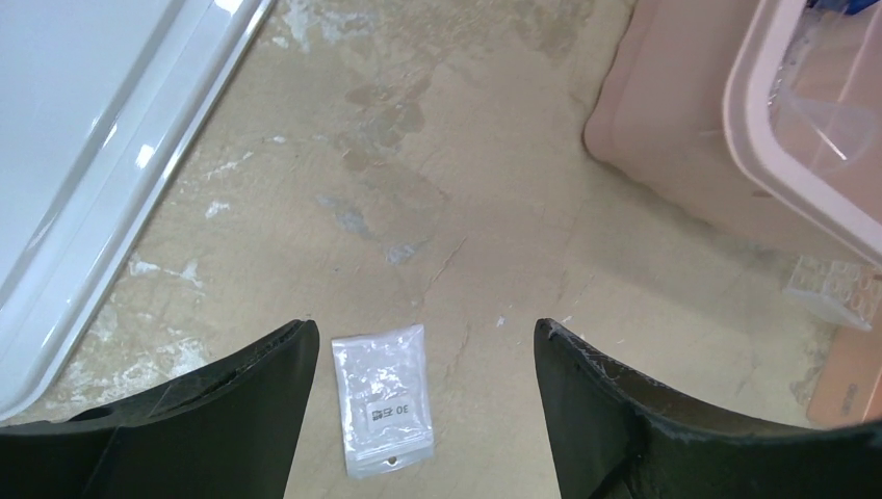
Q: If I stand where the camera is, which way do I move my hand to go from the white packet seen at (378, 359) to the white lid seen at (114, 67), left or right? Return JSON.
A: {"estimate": "left"}
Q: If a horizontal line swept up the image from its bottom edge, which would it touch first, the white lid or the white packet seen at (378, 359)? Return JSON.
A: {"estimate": "the white packet"}
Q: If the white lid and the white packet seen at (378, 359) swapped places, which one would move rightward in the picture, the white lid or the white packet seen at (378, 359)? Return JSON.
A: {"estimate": "the white lid"}
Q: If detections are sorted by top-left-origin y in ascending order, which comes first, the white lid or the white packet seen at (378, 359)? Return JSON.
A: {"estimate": "the white lid"}
